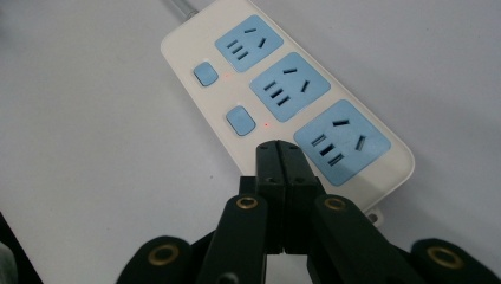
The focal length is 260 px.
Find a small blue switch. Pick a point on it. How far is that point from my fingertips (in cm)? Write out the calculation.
Where the fingertips would meet: at (270, 156), depth ≈ 11.2 cm
Small blue switch: at (240, 121), depth ≈ 14.2 cm
Forward = object depth − fingertip depth = 14.2 − 11.2 = 3.0 cm
Right of the fingertips ≈ -1.4 cm
Down from the fingertips ≈ -1.8 cm
Distance = √(forward² + right² + down²) = √(3.0² + (-1.4)² + (-1.8)²) = 3.8 cm
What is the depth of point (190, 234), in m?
0.156
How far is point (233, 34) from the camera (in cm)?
16.5
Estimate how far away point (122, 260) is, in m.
0.162
